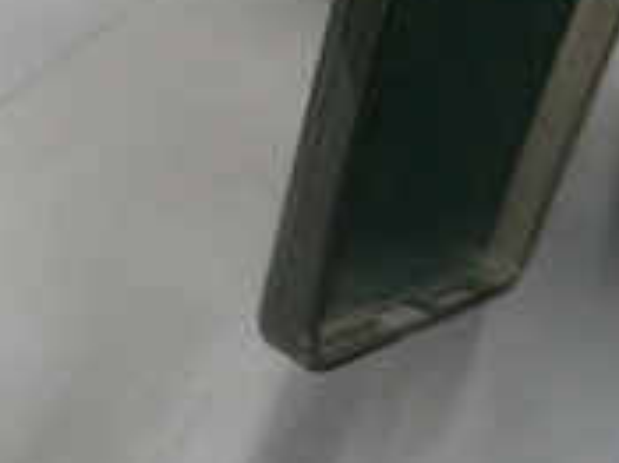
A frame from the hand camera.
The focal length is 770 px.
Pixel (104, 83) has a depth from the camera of 22.7 cm.
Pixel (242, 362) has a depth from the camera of 18.6 cm.
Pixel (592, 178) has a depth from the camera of 30.2 cm.
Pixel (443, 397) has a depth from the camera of 20.6 cm.
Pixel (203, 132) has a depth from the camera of 23.1 cm.
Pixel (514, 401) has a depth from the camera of 21.6 cm.
